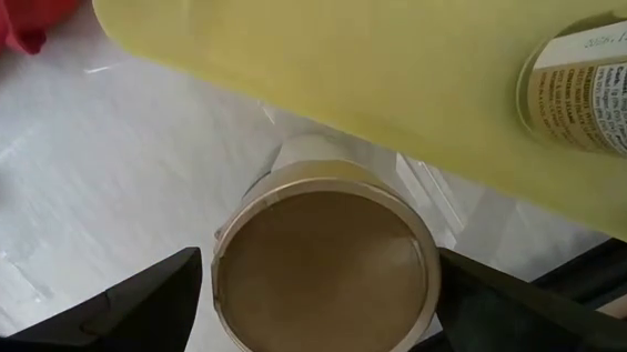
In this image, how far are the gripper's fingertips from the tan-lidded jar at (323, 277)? 1.5 cm in a straight line.
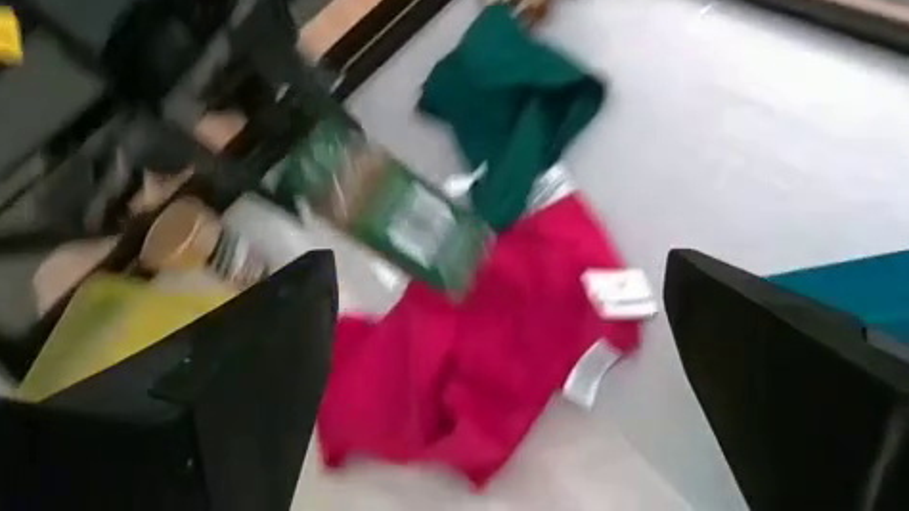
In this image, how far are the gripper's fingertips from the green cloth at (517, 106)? 44.0 cm in a straight line.
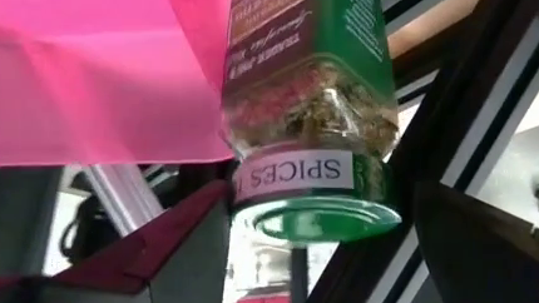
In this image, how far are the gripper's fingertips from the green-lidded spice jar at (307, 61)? 3.6 cm in a straight line.
